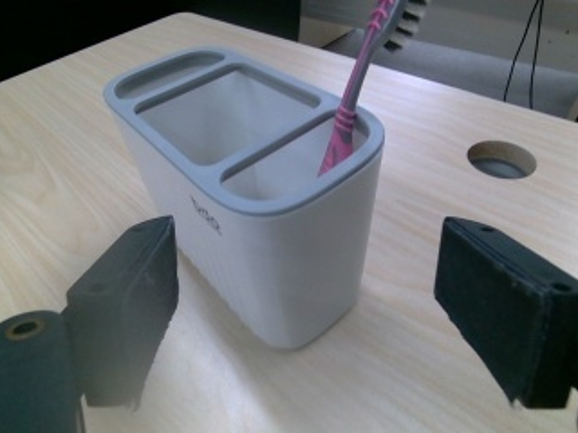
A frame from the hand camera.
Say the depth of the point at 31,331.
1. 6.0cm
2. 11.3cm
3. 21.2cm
1. 6.0cm
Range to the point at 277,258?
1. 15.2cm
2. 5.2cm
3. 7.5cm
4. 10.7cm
1. 15.2cm
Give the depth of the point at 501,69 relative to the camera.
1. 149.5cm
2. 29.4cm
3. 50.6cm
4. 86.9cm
1. 149.5cm
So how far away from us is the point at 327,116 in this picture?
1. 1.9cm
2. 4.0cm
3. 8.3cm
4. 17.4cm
4. 17.4cm
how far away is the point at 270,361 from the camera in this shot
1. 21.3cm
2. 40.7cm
1. 21.3cm
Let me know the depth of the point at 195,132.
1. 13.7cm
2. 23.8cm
2. 23.8cm
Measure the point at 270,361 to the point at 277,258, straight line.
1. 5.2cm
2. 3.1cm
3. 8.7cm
3. 8.7cm
